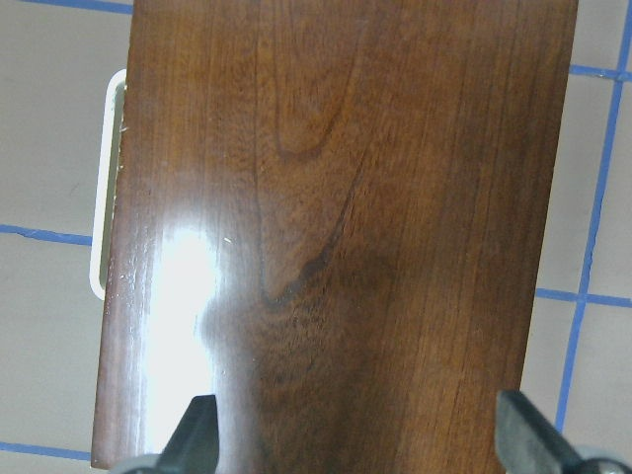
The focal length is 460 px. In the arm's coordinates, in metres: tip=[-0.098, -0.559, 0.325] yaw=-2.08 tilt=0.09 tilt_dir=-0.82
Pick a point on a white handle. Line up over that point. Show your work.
White handle: pixel (111, 135)
Going straight down, the gripper lands at: (335, 328)
Offset right in the picture ≈ -0.161 m
Offset up in the picture ≈ 0.133 m
Picture right, in the arm's axes = (cos(yaw), sin(yaw)) = (cos(-2.08), sin(-2.08)) = (-0.487, -0.873)
Picture up, in the arm's axes = (-sin(yaw), cos(yaw)) = (0.873, -0.487)
Move = offset right * picture right + offset up * picture up = -0.161 * (-0.487, -0.873) + 0.133 * (0.873, -0.487) = (0.195, 0.076) m
Target = tip + move = (-0.098, -0.559) + (0.195, 0.076) = (0.097, -0.483) m
Distance to move = sqrt(0.195^2 + 0.076^2) = 0.209 m
Lined up already (within 0.02 m)? 0.209 >= 0.02, so no
